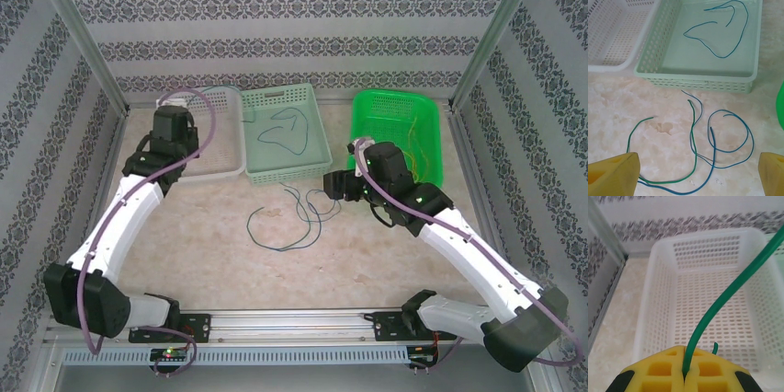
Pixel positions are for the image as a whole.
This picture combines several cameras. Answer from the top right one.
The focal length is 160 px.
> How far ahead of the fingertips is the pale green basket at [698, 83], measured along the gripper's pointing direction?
24.4 centimetres
